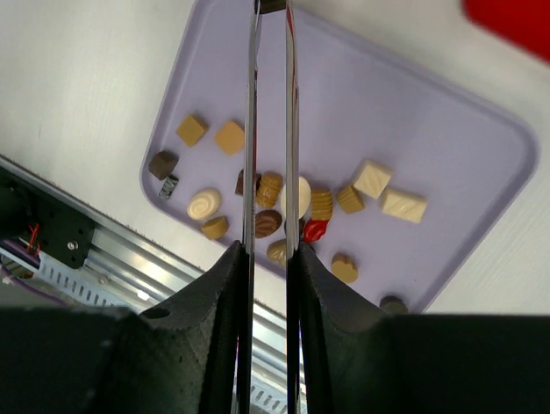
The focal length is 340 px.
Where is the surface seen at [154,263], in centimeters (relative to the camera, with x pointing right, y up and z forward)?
(-13.6, -6.4, 38.9)

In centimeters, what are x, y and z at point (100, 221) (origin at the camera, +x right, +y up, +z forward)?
(-19.8, -1.6, 38.9)

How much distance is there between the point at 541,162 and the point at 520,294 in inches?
4.70

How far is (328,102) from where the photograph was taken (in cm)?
29.3

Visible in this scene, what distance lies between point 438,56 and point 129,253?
364 mm

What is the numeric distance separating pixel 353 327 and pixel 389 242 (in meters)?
0.27

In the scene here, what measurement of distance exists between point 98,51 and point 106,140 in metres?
0.09

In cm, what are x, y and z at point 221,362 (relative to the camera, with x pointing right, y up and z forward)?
(-1.3, -3.7, 8.2)

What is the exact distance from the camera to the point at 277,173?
1.054 ft

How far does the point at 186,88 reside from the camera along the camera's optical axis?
0.32 m

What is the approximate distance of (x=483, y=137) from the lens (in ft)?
0.90

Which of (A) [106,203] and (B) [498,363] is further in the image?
(A) [106,203]

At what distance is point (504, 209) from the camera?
0.28 metres

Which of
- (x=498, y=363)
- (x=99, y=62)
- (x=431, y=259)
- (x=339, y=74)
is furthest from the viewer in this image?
(x=99, y=62)

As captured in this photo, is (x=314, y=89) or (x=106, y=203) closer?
(x=314, y=89)

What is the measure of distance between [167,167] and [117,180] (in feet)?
0.25

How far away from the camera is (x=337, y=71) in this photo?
28.4cm

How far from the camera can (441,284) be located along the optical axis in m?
0.31

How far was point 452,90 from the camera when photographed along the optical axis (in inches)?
10.55

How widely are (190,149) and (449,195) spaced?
240 mm

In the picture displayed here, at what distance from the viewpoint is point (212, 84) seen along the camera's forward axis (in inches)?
12.27

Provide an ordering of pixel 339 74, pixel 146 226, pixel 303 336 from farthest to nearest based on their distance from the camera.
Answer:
pixel 146 226
pixel 339 74
pixel 303 336

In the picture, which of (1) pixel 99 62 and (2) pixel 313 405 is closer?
(2) pixel 313 405
